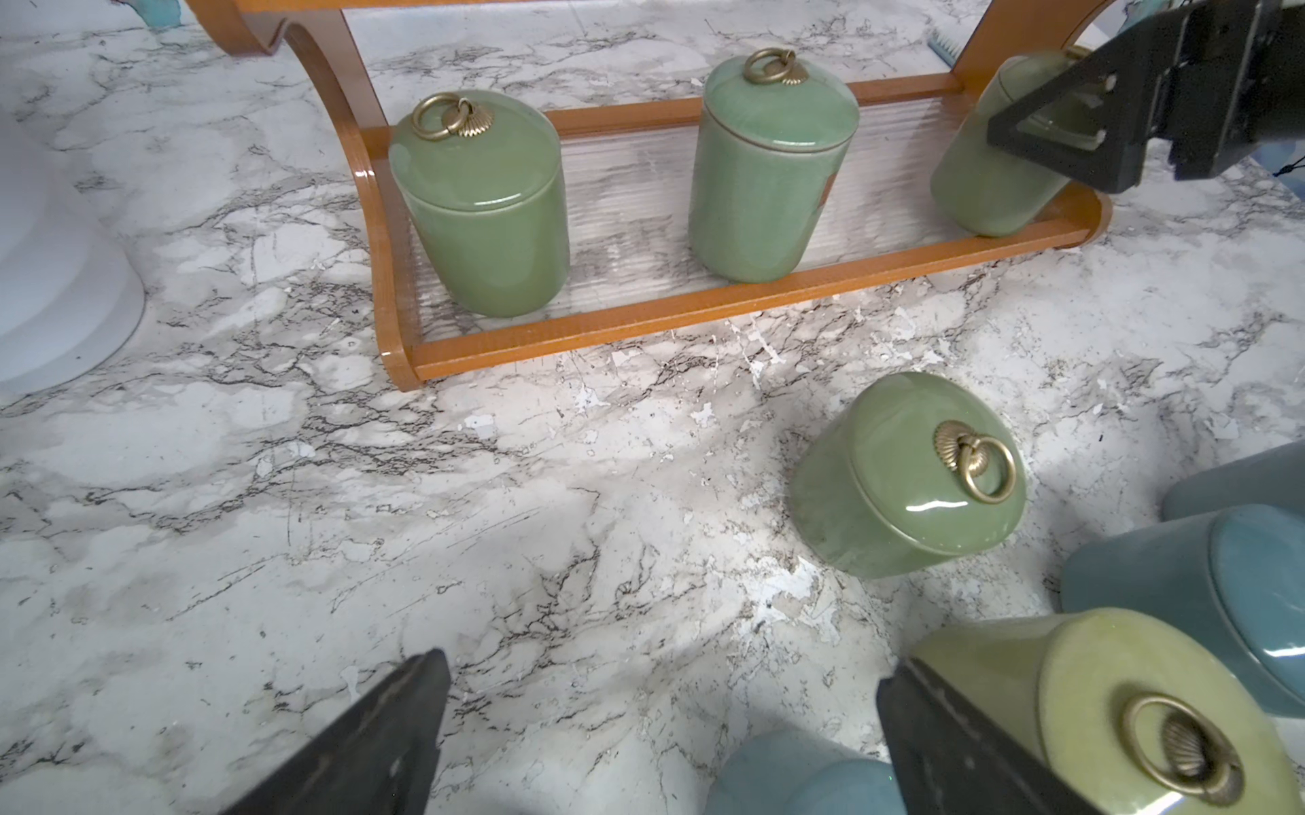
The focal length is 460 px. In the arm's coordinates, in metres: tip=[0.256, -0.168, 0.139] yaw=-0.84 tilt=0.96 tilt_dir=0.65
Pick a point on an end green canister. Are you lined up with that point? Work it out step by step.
End green canister: pixel (989, 184)
Where the gripper would land if it went straight down: (624, 674)
Error right in the image ≈ 0.218 m
Error up in the image ≈ 0.256 m
Image right, in the arm's axes = (cos(yaw), sin(yaw)) = (cos(-0.84), sin(-0.84)) = (0.667, -0.745)
Image up, in the arm's axes = (-sin(yaw), cos(yaw)) = (0.745, 0.667)
Move = error right × image right + error up × image up = 0.218 × (0.667, -0.745) + 0.256 × (0.745, 0.667) = (0.336, 0.008) m
Target = tip + move = (0.256, -0.168) + (0.336, 0.008) = (0.592, -0.160) m
Distance to move = √(0.336² + 0.008²) = 0.336 m
Lined up (within 0.02 m)? 0.336 ≥ 0.02, so no
